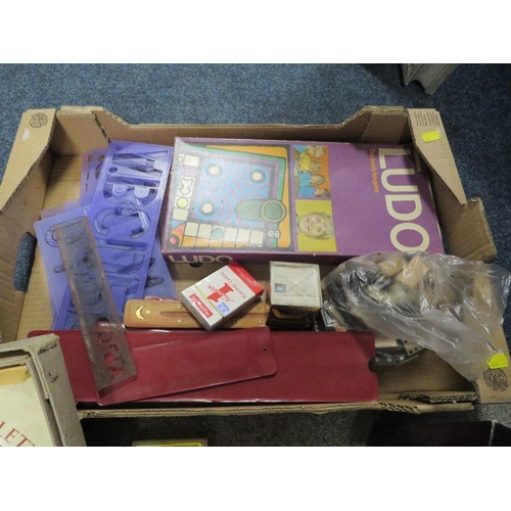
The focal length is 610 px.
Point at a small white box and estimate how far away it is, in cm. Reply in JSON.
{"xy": [221, 295], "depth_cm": 75.1}
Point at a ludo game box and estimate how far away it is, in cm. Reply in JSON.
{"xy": [294, 201], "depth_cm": 81.8}
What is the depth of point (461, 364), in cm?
71.3
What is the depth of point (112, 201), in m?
0.848
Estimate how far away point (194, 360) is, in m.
0.735
